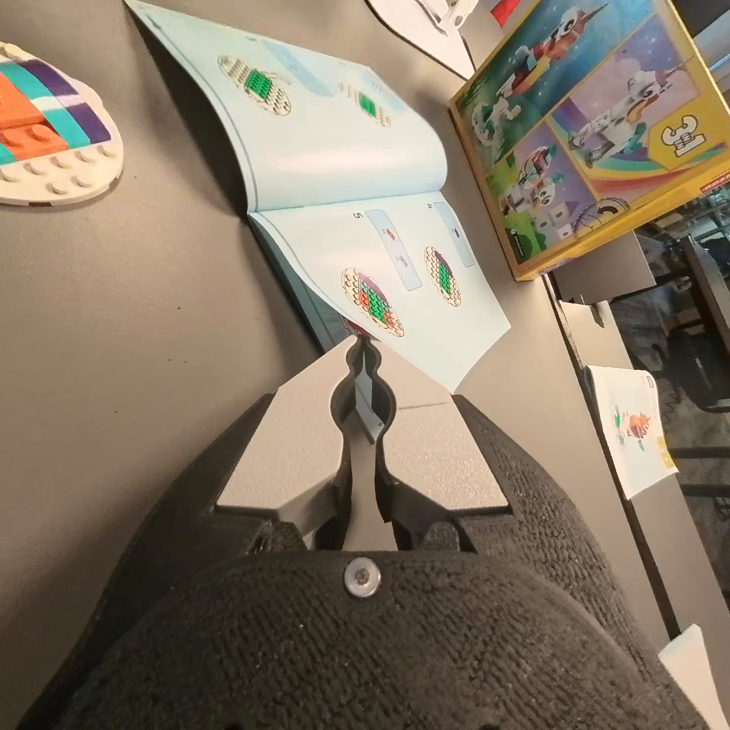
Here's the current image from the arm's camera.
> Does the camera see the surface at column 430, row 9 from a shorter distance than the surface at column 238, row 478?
No.
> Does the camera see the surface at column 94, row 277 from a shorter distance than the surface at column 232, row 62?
Yes.
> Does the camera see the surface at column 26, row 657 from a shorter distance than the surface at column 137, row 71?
Yes.
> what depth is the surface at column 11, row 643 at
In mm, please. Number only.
77
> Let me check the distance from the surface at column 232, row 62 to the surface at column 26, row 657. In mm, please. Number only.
231
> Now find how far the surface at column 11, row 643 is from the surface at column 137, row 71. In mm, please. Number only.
211
